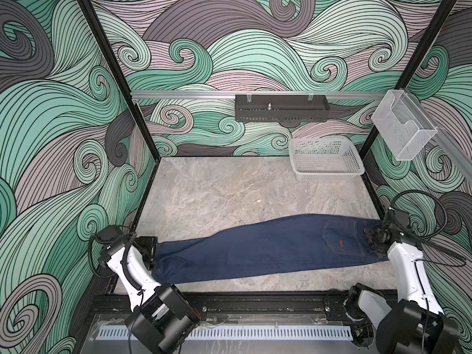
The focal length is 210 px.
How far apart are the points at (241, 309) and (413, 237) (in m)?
0.591
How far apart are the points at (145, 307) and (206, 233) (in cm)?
53.1
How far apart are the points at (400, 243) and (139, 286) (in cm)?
61.9
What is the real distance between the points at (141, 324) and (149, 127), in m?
0.978
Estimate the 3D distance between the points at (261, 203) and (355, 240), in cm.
43.3
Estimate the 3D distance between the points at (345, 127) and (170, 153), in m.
1.008
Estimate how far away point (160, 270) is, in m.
0.786
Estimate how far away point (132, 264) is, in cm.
48.7
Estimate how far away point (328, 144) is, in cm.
122.6
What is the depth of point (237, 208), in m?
1.028
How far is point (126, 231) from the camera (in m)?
0.978
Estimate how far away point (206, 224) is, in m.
0.971
